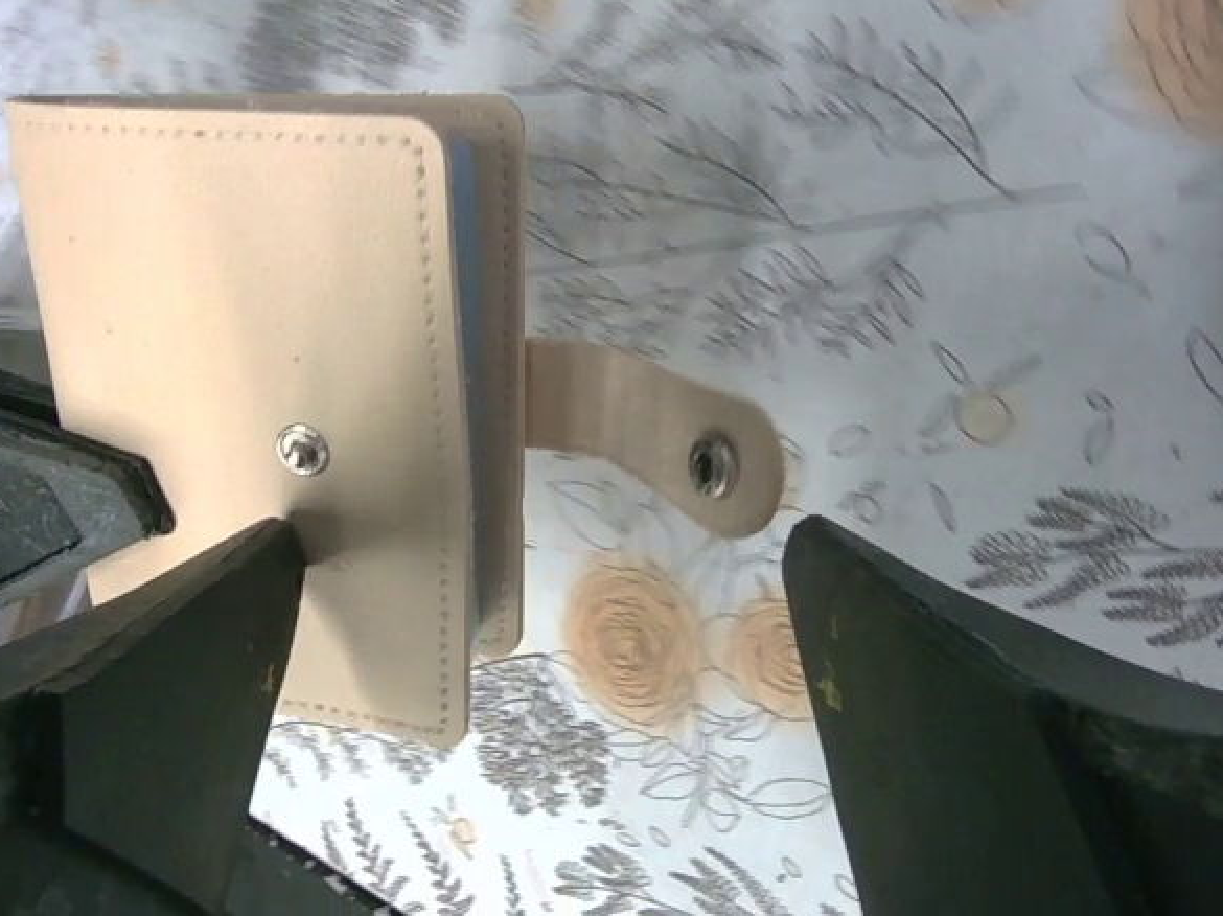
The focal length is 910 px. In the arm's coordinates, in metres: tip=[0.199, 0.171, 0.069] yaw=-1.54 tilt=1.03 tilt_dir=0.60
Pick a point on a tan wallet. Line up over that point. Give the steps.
Tan wallet: at (274, 241)
Spot straight below the gripper: (541, 535)
Offset right in the image ≈ -0.018 m
Offset up in the image ≈ 0.047 m
Image right, in the arm's axes = (cos(yaw), sin(yaw)) = (cos(-1.54), sin(-1.54)) = (0.031, -1.000)
Image up, in the arm's axes = (-sin(yaw), cos(yaw)) = (1.000, 0.031)
Move = offset right * image right + offset up * image up = -0.018 * (0.031, -1.000) + 0.047 * (1.000, 0.031) = (0.046, 0.019) m
New position = tip + move = (0.199, 0.171) + (0.046, 0.019) = (0.245, 0.190) m
Length of the move = sqrt(0.046^2 + 0.019^2) = 0.050 m
Already lined up (within 0.02 m)? 0.050 >= 0.02, so no
